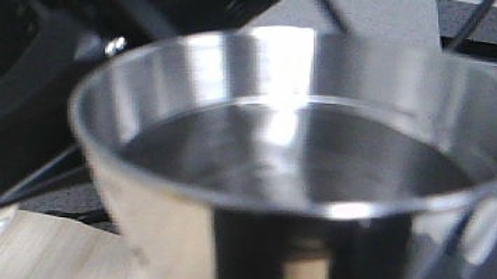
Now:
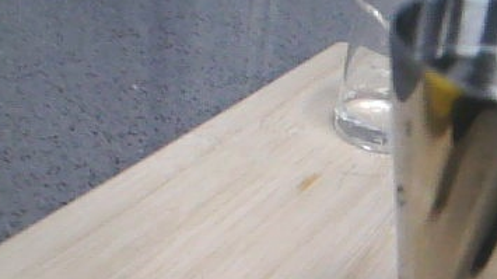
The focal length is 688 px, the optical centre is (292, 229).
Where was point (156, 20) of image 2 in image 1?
out of view
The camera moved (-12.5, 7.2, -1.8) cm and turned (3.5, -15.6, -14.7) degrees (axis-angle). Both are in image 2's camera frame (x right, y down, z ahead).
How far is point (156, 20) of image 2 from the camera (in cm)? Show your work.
Same point in image 1: out of view, so can't triangulate
Estimated depth ≈ 43.6 cm
